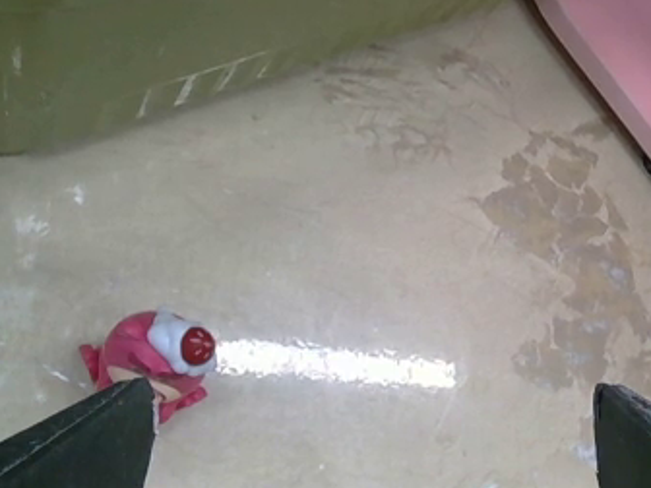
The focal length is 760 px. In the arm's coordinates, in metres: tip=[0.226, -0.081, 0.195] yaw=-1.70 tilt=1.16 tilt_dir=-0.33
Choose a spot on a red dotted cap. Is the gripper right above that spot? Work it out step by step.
Red dotted cap: pixel (198, 345)
Going straight down, the gripper lands at: (197, 443)
Error right in the picture ~ -0.013 m
Error up in the picture ~ 0.030 m
Picture right, in the arm's axes = (cos(yaw), sin(yaw)) = (cos(-1.70), sin(-1.70)) = (-0.129, -0.992)
Picture up, in the arm's axes = (-sin(yaw), cos(yaw)) = (0.992, -0.129)
Move = error right * picture right + error up * picture up = -0.013 * (-0.129, -0.992) + 0.030 * (0.992, -0.129) = (0.031, 0.009) m
New position = tip + move = (0.226, -0.081) + (0.031, 0.009) = (0.257, -0.072) m
Distance to move = sqrt(0.031**2 + 0.009**2) = 0.032 m
Lined up (within 0.02 m)? 0.032 >= 0.02, so no
